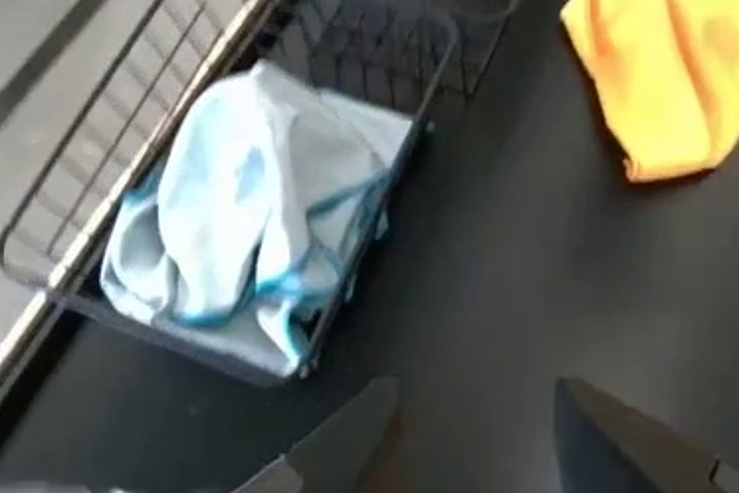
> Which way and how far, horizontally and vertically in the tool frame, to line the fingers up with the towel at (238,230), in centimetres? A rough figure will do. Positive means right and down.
[-14, 6]
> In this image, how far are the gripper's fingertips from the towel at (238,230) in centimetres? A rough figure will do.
38
